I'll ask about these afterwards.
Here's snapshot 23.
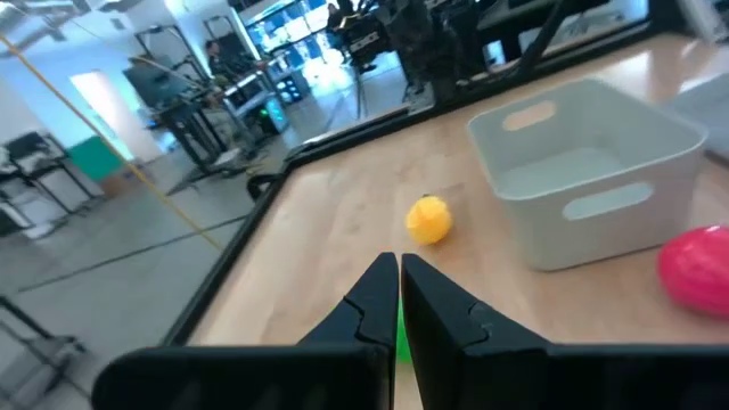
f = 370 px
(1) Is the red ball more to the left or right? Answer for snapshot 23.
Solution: right
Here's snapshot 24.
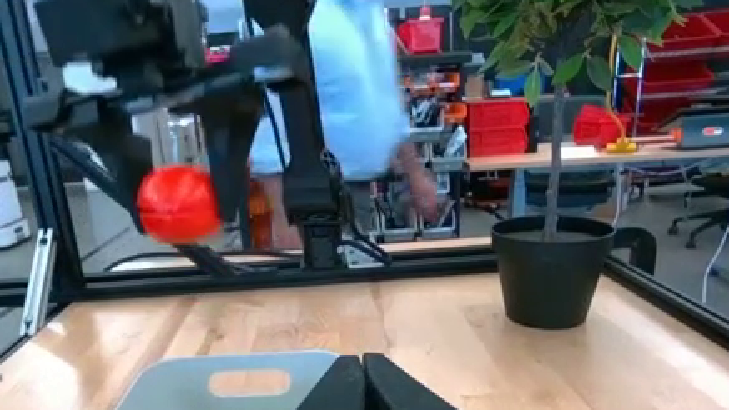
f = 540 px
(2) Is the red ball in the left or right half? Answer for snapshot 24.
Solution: left
